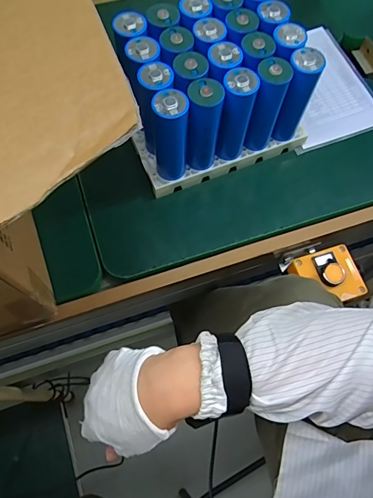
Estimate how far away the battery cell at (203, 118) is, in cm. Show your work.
Opposite edges: (205, 77), (204, 170)
True size ≈ 11.5 cm
Apparent size = sqrt((205 - 204)^2 + (170 - 77)^2) = 93 px
Focal length ≈ 380 px
Depth = focal length * true size / apparent size = 380 * 11.5 / 93 = 47.0 cm
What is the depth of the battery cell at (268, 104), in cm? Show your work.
Opposite edges: (279, 57), (255, 151)
True size ≈ 12.2 cm
Apparent size = sqrt((279 - 255)^2 + (151 - 57)^2) = 97 px
Depth = focal length * true size / apparent size = 380 * 12.2 / 97 = 47.8 cm
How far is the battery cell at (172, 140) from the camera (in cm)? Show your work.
Opposite edges: (169, 88), (176, 180)
True size ≈ 11.3 cm
Apparent size = sqrt((176 - 169)^2 + (180 - 88)^2) = 92 px
Depth = focal length * true size / apparent size = 380 * 11.3 / 92 = 46.7 cm
